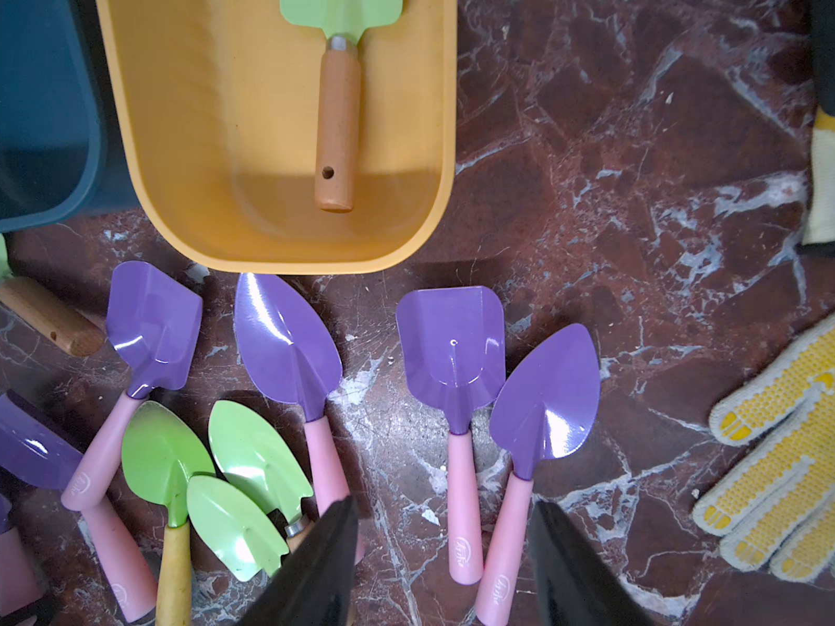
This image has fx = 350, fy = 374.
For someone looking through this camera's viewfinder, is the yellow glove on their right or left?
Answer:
right
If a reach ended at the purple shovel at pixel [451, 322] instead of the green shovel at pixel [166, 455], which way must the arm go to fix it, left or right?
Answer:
left
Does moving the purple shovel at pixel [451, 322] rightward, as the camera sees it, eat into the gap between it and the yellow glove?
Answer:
yes
